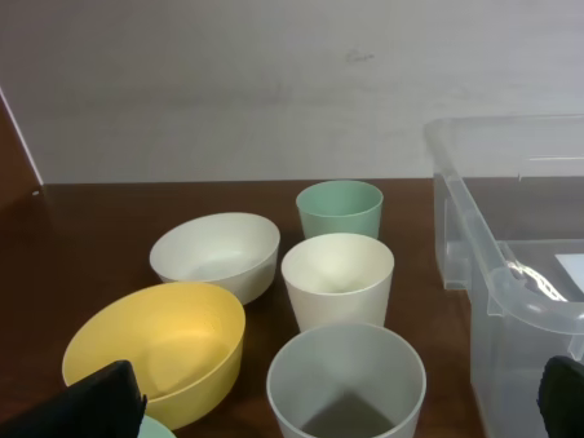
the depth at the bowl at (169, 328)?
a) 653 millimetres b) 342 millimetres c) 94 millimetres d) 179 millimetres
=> b) 342 millimetres
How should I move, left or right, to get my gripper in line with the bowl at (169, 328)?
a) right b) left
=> b) left
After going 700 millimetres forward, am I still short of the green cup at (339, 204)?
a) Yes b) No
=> b) No
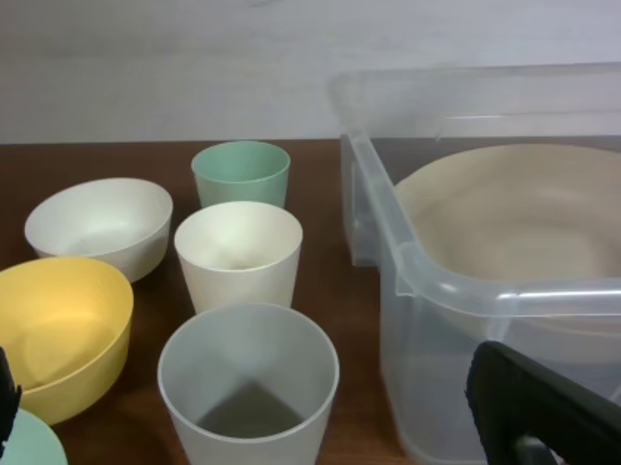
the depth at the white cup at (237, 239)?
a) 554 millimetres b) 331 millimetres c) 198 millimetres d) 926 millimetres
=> b) 331 millimetres
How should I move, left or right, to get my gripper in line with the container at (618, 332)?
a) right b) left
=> a) right
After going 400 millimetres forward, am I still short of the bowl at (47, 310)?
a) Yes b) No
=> b) No
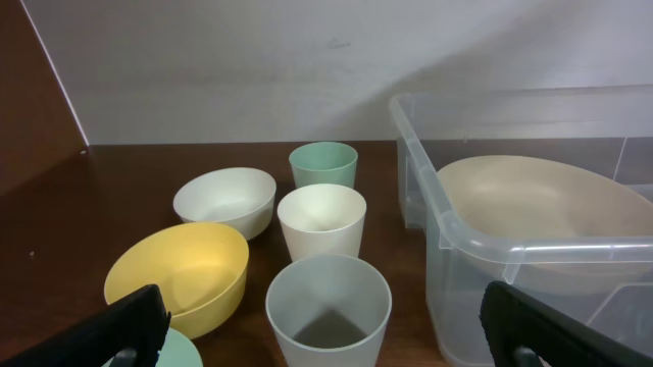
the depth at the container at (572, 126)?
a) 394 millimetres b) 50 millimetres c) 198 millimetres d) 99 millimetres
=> a) 394 millimetres
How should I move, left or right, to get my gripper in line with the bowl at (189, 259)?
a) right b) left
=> b) left
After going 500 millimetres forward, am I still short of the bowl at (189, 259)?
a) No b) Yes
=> a) No
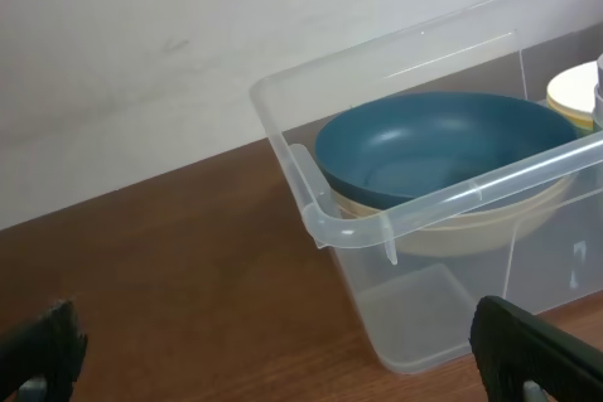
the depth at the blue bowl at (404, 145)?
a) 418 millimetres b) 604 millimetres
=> a) 418 millimetres
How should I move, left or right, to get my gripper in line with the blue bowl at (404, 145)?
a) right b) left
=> a) right
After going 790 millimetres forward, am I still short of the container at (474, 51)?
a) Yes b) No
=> b) No
